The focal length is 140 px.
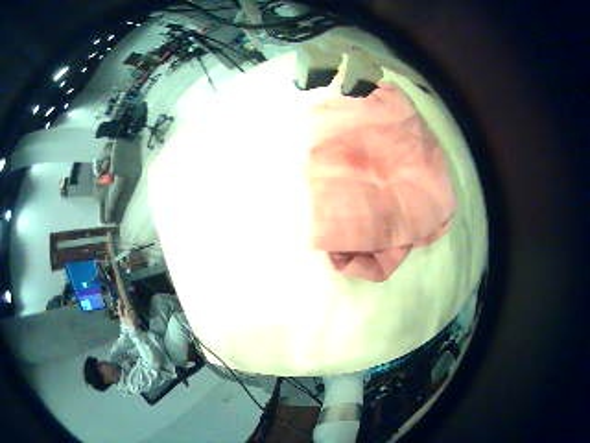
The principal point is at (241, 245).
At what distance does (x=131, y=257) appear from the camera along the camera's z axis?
214.5cm

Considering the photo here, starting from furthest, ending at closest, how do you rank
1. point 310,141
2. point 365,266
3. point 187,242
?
1. point 187,242
2. point 310,141
3. point 365,266

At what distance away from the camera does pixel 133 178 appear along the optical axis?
6.991ft

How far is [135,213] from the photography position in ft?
7.867

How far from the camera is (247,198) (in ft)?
0.811

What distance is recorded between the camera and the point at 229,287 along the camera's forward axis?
296 mm

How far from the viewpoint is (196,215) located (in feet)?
1.054

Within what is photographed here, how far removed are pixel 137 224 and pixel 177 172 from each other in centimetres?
280.6

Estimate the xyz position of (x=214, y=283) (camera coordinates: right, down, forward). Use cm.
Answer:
(-6.2, 9.0, 31.7)

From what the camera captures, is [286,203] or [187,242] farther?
[187,242]

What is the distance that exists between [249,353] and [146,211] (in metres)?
2.601

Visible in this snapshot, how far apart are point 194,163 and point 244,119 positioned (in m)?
0.161

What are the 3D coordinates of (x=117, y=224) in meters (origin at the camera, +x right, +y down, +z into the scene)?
(-3.590, -0.619, 3.120)

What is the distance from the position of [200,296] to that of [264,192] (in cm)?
30.2

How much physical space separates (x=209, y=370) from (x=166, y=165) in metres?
2.360

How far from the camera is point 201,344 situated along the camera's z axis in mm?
397

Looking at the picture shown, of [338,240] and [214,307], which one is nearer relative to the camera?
[338,240]

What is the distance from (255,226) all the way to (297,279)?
11.9cm

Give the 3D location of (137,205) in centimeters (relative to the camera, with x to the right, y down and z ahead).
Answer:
(-209.0, -80.5, 232.0)

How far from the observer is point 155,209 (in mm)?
430

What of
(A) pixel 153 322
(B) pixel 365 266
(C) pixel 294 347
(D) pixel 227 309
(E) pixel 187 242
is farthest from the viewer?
(A) pixel 153 322

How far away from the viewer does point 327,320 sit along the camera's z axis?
0.197 meters
